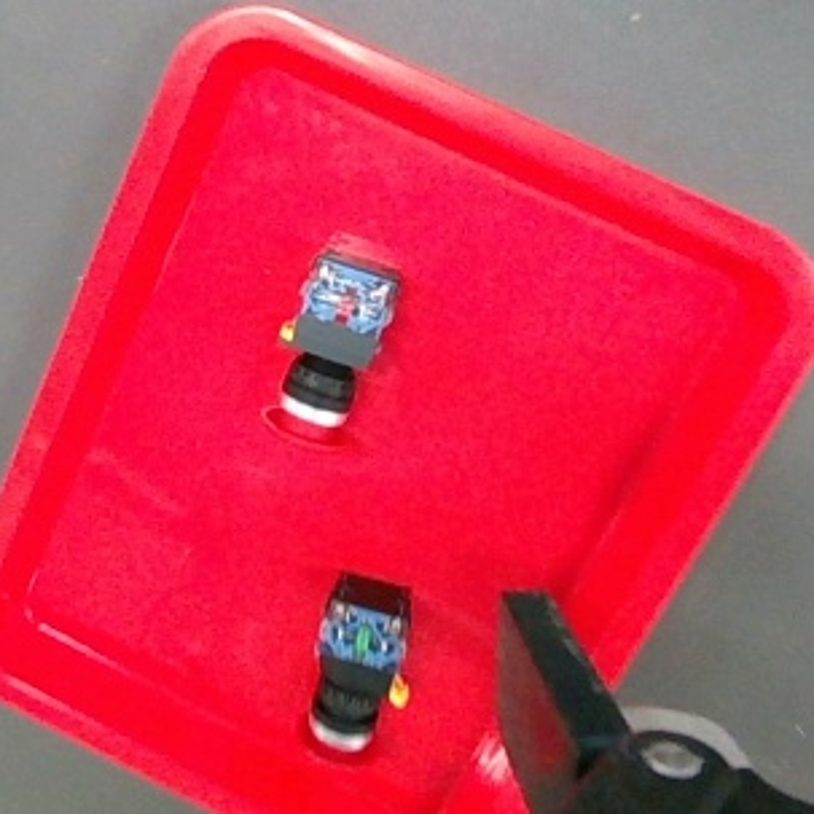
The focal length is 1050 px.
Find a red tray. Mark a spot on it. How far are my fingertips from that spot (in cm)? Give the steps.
Where the fingertips would meet: pixel (198, 663), depth ≈ 16.4 cm
Red tray: pixel (597, 350), depth ≈ 42.1 cm
Ahead = object depth - fingertip depth = 42.1 - 16.4 = 25.7 cm
Right of the fingertips ≈ 14.6 cm
Down from the fingertips ≈ -2.9 cm
Straight-line distance = sqrt(ahead^2 + right^2 + down^2) = sqrt(25.7^2 + 14.6^2 + (-2.9)^2) = 29.7 cm
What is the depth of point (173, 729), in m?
0.479
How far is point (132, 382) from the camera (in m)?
0.461
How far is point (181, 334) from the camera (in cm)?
45.2
